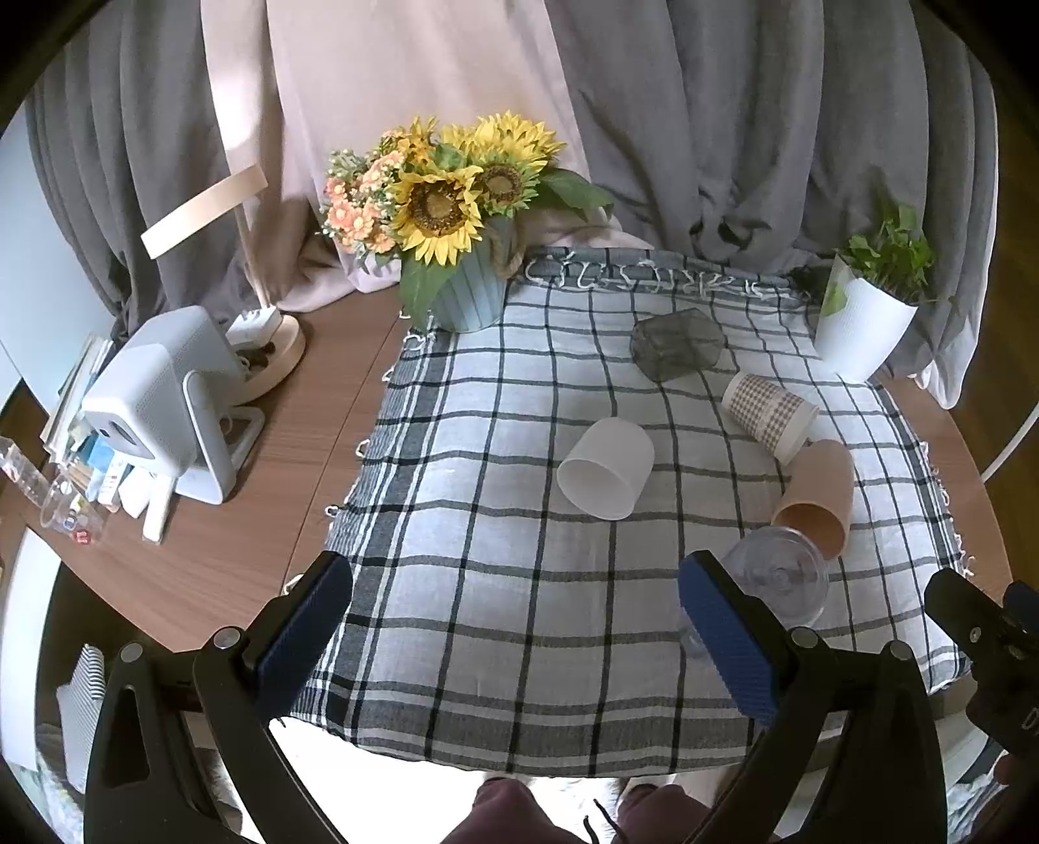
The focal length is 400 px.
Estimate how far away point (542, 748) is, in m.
0.22
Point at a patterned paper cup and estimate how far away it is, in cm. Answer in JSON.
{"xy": [770, 416], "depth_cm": 32.5}
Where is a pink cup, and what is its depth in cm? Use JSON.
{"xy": [817, 498], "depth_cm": 24.6}
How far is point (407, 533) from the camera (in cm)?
33.2
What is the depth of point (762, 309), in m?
0.51
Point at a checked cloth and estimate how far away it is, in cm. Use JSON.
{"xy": [494, 585], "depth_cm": 30.0}
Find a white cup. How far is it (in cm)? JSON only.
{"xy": [608, 468], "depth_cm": 28.5}
